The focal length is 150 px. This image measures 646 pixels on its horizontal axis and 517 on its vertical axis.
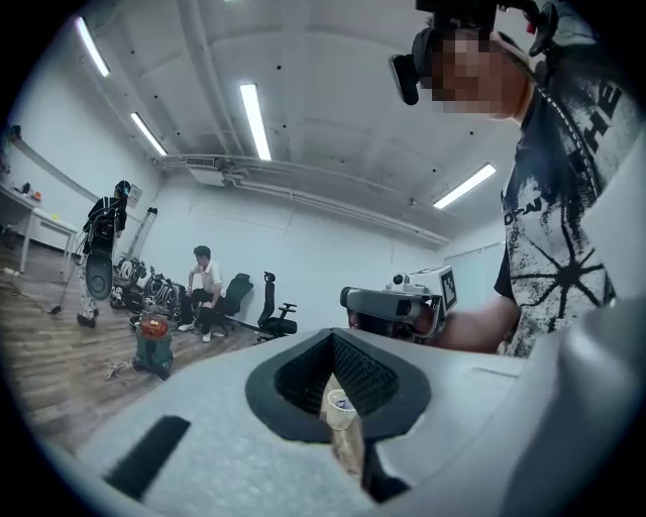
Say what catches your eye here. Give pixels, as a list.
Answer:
- seated person (205,288)

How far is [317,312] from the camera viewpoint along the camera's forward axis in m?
2.85

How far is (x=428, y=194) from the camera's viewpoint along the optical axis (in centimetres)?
312.7

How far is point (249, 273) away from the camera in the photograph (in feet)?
9.17

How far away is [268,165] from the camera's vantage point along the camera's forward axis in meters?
2.79

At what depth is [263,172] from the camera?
9.884 feet

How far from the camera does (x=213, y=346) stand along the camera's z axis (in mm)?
1498

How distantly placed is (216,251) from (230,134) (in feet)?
7.67

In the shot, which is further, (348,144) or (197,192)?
(197,192)

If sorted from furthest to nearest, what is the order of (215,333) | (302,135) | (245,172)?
1. (245,172)
2. (302,135)
3. (215,333)

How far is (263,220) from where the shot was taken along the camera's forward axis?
3.06 meters

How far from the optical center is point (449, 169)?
230.1cm

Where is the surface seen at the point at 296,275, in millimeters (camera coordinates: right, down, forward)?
(-643, 354, 2939)

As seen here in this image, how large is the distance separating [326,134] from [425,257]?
352.0cm

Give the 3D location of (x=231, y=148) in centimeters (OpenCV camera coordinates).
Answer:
(-201.2, -223.4, 245.8)

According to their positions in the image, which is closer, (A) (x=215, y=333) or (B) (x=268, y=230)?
(A) (x=215, y=333)

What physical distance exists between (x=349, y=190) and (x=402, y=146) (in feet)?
4.62

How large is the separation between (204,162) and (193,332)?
3.22 meters
